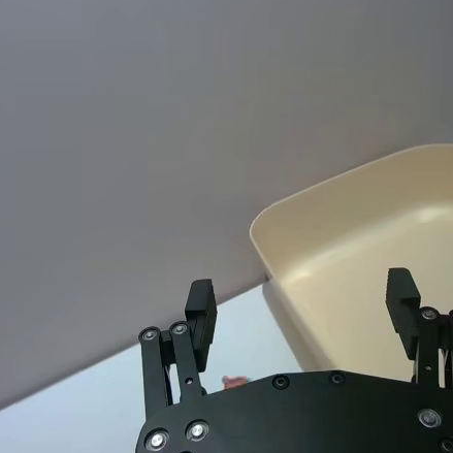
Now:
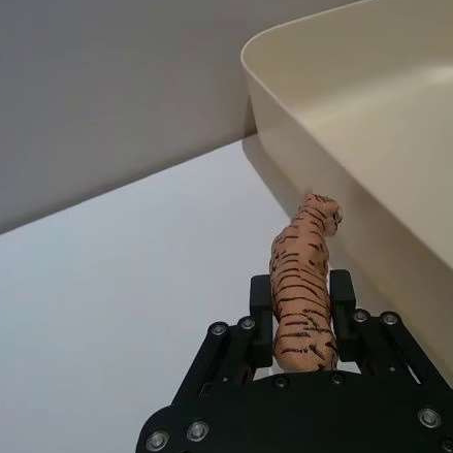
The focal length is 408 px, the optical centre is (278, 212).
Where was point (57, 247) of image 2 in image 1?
[101, 374]
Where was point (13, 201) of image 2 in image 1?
[74, 340]
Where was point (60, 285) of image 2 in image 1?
[99, 404]
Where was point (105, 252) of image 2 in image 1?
[134, 377]
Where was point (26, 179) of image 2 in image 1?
[83, 323]
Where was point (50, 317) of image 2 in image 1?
[89, 430]
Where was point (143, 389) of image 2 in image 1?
out of view
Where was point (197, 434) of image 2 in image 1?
on the gripper
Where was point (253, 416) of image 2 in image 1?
on the gripper
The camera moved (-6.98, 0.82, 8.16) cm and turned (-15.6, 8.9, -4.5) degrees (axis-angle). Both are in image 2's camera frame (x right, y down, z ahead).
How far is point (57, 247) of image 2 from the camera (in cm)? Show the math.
Same point in image 1: (101, 374)
Lens distortion: small
Corrected for the turn = (101, 374) rotated by (15.6, -8.9, 4.5) degrees = (26, 247)
Shift in x = 26 - 57 = -31 px
Pixels from centre = 26 - 278 = -252 px
Depth = (focal length * move right - pixels from centre * move ahead) / shift = (408 * (-6.98) - (-252) * 8.16) / (-31) = (-2847.84 - (-2056.32)) / (-31) = -791.52 / (-31) = 25.5 cm
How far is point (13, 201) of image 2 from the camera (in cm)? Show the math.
Same point in image 1: (74, 340)
Lens distortion: small
Corrected for the turn = (74, 340) rotated by (15.6, -8.9, 4.5) degrees = (-7, 212)
Shift in x = -7 - 13 = -20 px
Pixels from centre = -7 - 278 = -285 px
Depth = (focal length * move right - pixels from centre * move ahead) / shift = (408 * (-6.98) - (-285) * 8.16) / (-20) = (-2847.84 - (-2325.6)) / (-20) = -522.24 / (-20) = 26.1 cm
